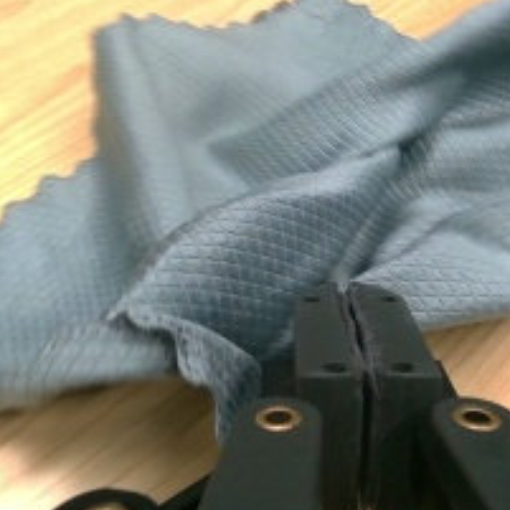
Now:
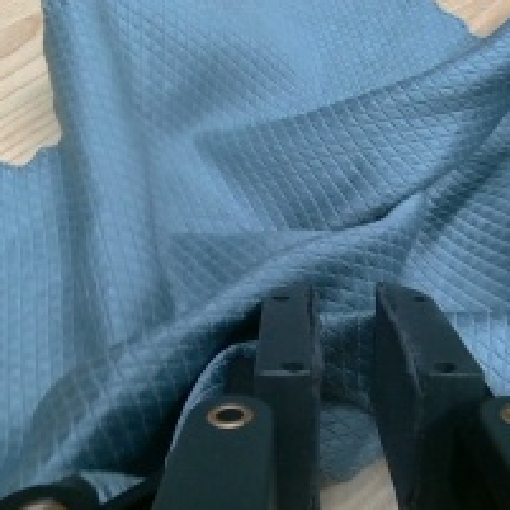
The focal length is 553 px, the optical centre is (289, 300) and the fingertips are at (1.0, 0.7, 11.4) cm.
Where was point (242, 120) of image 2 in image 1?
[245, 128]
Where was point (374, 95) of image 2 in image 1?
[346, 78]
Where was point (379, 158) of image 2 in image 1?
[356, 127]
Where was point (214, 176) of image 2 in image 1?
[225, 170]
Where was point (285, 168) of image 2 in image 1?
[281, 149]
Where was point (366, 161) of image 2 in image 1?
[346, 131]
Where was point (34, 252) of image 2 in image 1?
[93, 241]
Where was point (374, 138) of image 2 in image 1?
[351, 113]
